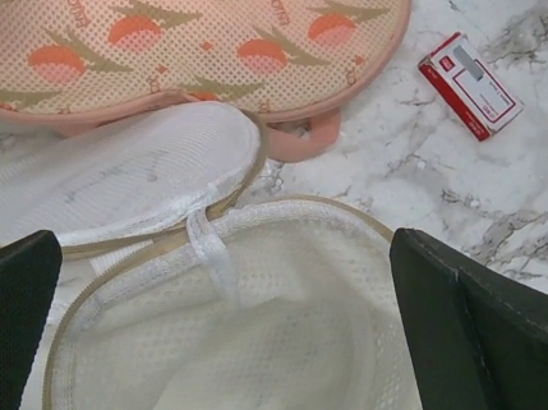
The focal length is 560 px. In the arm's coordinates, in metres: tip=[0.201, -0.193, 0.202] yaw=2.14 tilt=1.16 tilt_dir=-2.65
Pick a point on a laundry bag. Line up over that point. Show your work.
Laundry bag: at (225, 312)
Spot straight below the gripper: (205, 263)
Error right in the image ≈ 0.010 m
Error up in the image ≈ -0.017 m
Image right, in the arm's axes = (cos(yaw), sin(yaw)) = (cos(2.14), sin(2.14)) = (-0.539, 0.842)
Image up, in the arm's axes = (-sin(yaw), cos(yaw)) = (-0.842, -0.539)
Move = error right × image right + error up × image up = 0.010 × (-0.539, 0.842) + (-0.017) × (-0.842, -0.539) = (0.009, 0.018) m
New position = tip + move = (0.201, -0.193) + (0.009, 0.018) = (0.210, -0.175) m
Length of the move = √(0.009² + 0.018²) = 0.02012 m
Lined up already (within 0.02 m)? 0.02012 ≥ 0.02, so no
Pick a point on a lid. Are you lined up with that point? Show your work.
Lid: at (161, 180)
Spot straight below the gripper: (205, 263)
Error right in the image ≈ -0.017 m
Error up in the image ≈ 0.039 m
Image right, in the arm's axes = (cos(yaw), sin(yaw)) = (cos(2.14), sin(2.14)) = (-0.539, 0.842)
Image up, in the arm's axes = (-sin(yaw), cos(yaw)) = (-0.842, -0.539)
Move = error right × image right + error up × image up = -0.017 × (-0.539, 0.842) + 0.039 × (-0.842, -0.539) = (-0.024, -0.035) m
New position = tip + move = (0.201, -0.193) + (-0.024, -0.035) = (0.177, -0.228) m
Length of the move = √((-0.024)² + (-0.035)²) = 0.042 m
Lined up (within 0.02 m)? 0.042 ≥ 0.02, so no
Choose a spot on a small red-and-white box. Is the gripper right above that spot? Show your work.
Small red-and-white box: at (482, 101)
Spot straight below the gripper: (205, 263)
Error right in the image ≈ 0.200 m
Error up in the image ≈ 0.127 m
Image right, in the arm's axes = (cos(yaw), sin(yaw)) = (cos(2.14), sin(2.14)) = (-0.539, 0.842)
Image up, in the arm's axes = (-sin(yaw), cos(yaw)) = (-0.842, -0.539)
Move = error right × image right + error up × image up = 0.200 × (-0.539, 0.842) + 0.127 × (-0.842, -0.539) = (-0.215, 0.100) m
New position = tip + move = (0.201, -0.193) + (-0.215, 0.100) = (-0.014, -0.093) m
Length of the move = √((-0.215)² + 0.100²) = 0.237 m
Lined up (within 0.02 m)? 0.237 ≥ 0.02, so no
